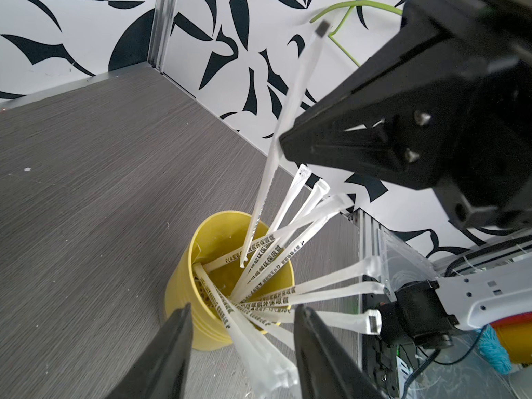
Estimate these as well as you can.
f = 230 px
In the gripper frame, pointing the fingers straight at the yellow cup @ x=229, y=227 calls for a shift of 0.4 inches left and 2.7 inches down.
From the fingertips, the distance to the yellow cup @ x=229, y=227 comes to 6.8 inches.
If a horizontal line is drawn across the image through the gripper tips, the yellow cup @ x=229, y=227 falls above it.
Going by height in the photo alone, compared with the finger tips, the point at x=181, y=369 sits lower.
